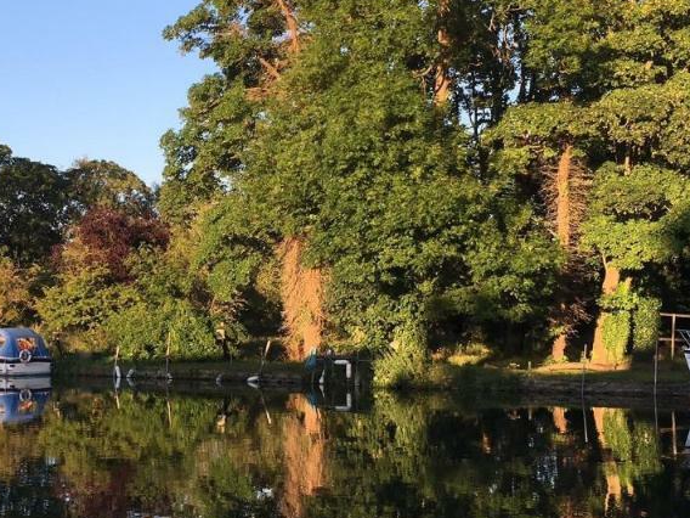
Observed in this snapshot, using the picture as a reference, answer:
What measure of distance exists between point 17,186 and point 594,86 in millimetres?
42775

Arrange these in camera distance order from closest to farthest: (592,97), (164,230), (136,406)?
(136,406) → (592,97) → (164,230)

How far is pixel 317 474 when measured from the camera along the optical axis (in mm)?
15642

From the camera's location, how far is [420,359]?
33.9m

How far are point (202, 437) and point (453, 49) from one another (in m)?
17.7

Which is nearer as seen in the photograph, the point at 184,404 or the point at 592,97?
the point at 184,404

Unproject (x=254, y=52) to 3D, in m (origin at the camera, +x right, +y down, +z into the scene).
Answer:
(-3.37, -7.57, 40.22)

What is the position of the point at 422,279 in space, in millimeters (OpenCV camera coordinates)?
(2284, 629, 33381)

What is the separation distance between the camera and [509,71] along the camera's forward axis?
118 ft

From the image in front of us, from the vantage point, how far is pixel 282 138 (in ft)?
114

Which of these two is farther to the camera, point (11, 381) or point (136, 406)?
point (11, 381)

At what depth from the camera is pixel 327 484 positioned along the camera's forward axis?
14.7 m

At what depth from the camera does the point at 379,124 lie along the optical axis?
31433 millimetres

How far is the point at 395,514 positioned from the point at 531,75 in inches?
1001

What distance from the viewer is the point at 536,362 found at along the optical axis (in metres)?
36.3

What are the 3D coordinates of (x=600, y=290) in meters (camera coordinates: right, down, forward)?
(8.28, 1.06, 36.95)

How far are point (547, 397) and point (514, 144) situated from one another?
7.87 m

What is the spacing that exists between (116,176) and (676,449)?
57967 mm

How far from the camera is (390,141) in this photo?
1256 inches

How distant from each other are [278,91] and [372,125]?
680cm

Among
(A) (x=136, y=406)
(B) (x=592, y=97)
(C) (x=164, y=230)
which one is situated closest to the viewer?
(A) (x=136, y=406)

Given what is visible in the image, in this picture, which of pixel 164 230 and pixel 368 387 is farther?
pixel 164 230

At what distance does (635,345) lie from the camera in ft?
112
